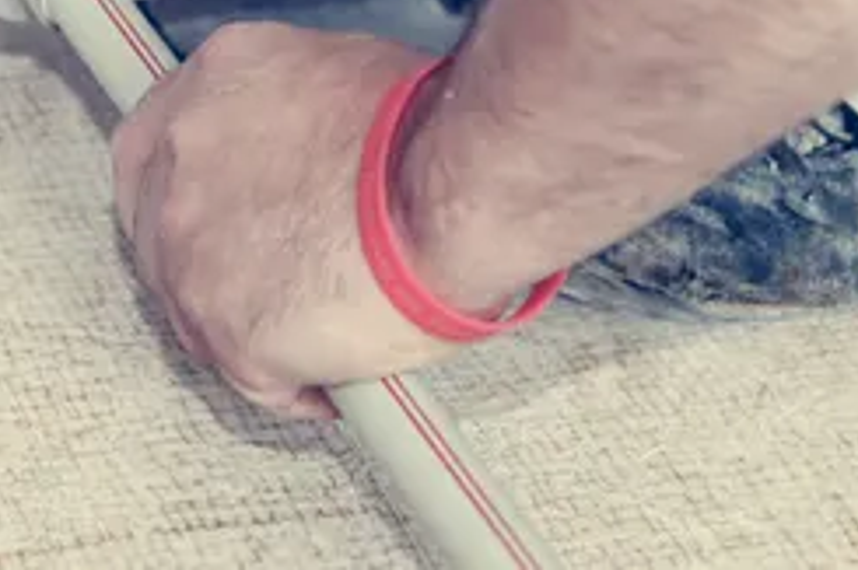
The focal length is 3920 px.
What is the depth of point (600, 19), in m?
0.923
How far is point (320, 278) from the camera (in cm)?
99.5
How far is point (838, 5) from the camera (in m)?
0.902
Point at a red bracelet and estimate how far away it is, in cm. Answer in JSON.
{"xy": [390, 236], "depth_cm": 98.4}
